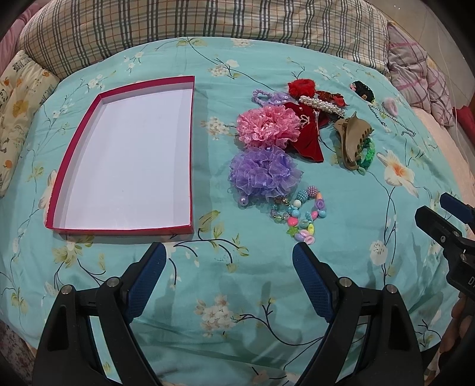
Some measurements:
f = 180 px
Q1. Measuring sideways from the shallow red-rimmed white-floored box at (x=124, y=176), which edge of the frame, left or right, could a ruler reach only in the longest distance? Answer in JSON.
A1. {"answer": "right"}

Q2. Sliding the camera sideways to get the shallow red-rimmed white-floored box at (x=124, y=176) out of the shot quickest, which way should it move, left or right? Answer in JSON.
A2. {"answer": "right"}

